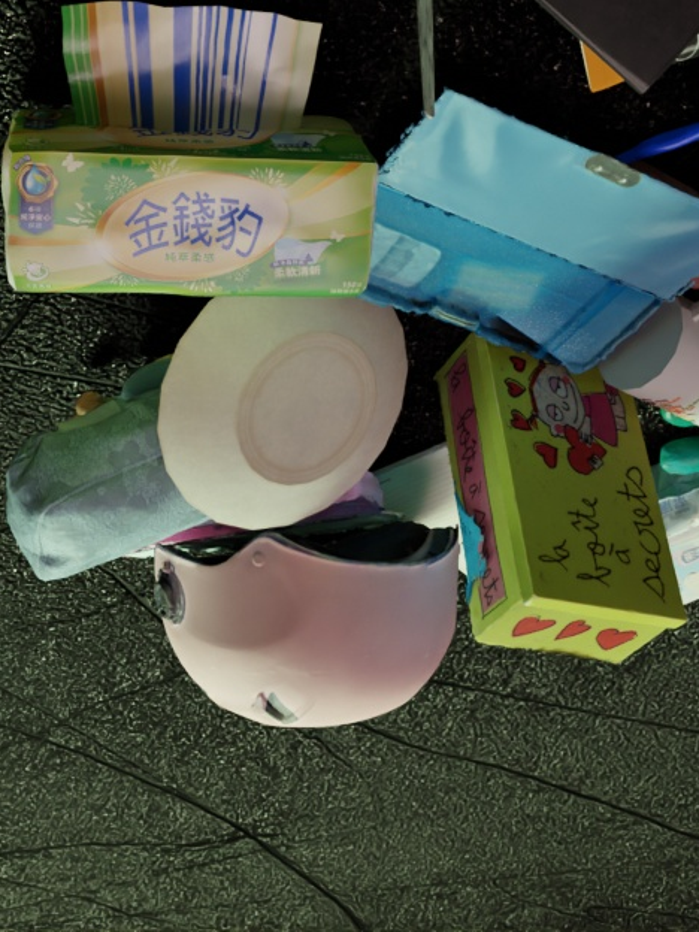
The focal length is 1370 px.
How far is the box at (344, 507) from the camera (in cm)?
107.9
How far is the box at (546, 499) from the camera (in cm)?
92.3
